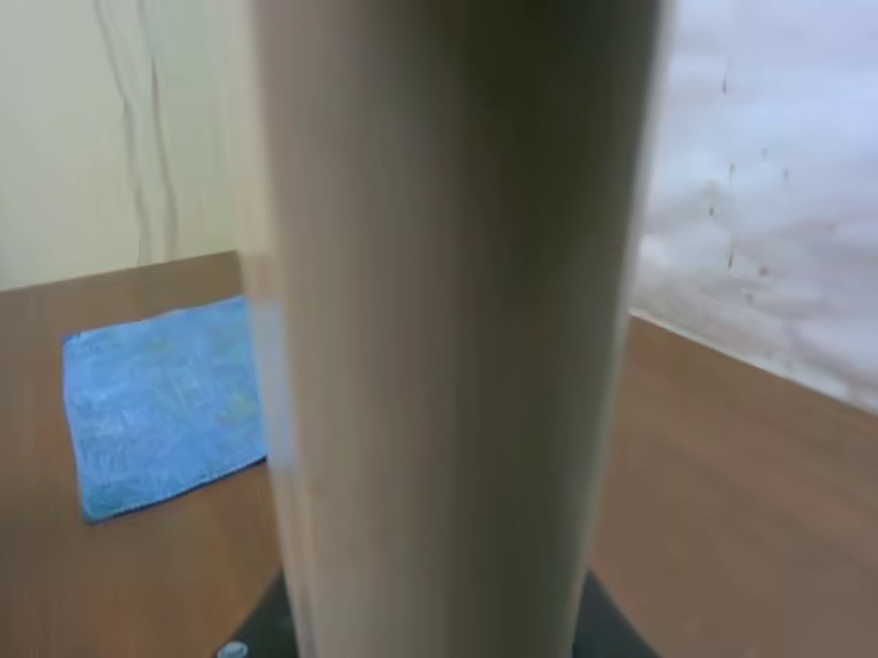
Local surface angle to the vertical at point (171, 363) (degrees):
89
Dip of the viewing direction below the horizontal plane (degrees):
25
